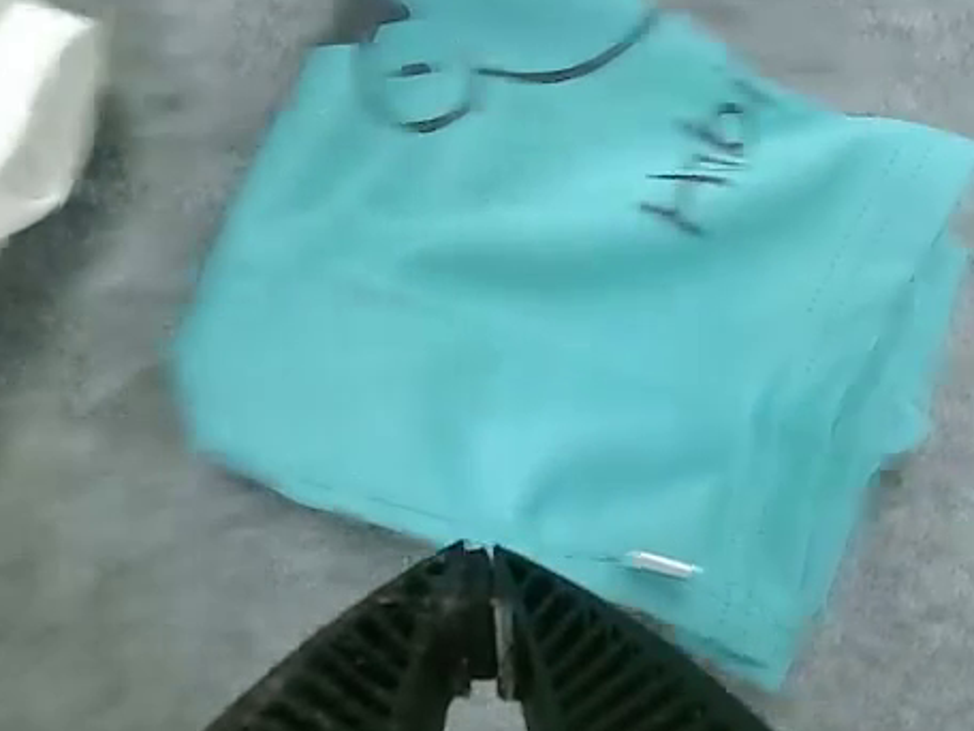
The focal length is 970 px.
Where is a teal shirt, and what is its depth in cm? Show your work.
Position in the image: (575, 368)
Opposite edges: (266, 137), (904, 456)
Span in the image = sqrt((904 - 266)^2 + (456 - 137)^2) = 713 px
True span: about 17.1 cm
Depth = focal length * true span / span in the image = 970 * 17.1 / 713 = 23.3 cm
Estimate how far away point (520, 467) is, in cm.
21.6
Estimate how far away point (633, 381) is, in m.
0.224
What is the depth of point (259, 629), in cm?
21.6
